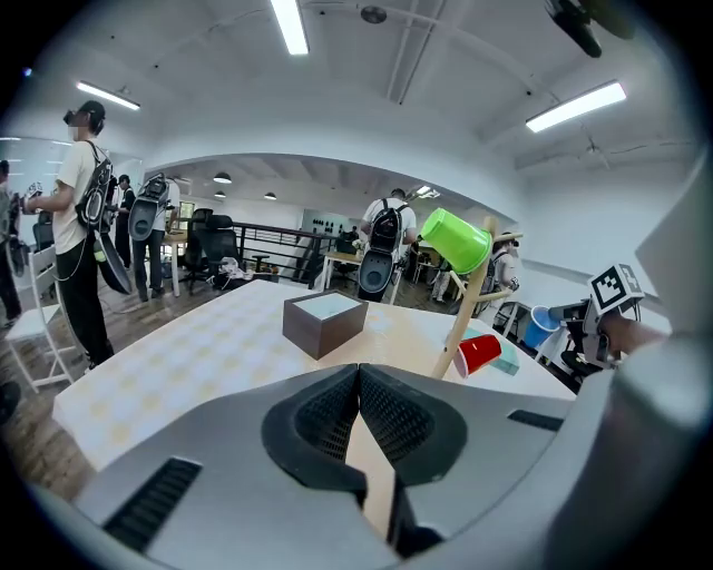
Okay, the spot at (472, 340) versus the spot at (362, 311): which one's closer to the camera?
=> the spot at (472, 340)
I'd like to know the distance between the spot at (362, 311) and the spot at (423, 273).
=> 230.8 in
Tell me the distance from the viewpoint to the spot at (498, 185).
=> 96.3 in
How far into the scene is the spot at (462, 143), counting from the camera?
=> 87.3 in
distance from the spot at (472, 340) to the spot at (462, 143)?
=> 146.6 in
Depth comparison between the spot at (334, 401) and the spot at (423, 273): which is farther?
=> the spot at (423, 273)
